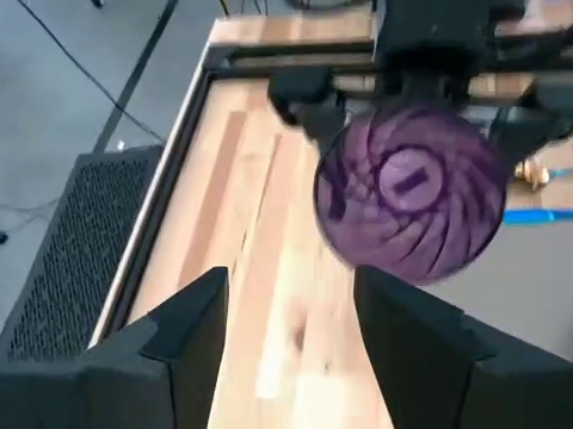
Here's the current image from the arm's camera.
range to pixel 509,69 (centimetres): 60.9
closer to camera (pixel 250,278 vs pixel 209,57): pixel 250,278
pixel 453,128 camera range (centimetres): 18.8
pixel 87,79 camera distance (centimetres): 218.7
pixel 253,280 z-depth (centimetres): 49.6
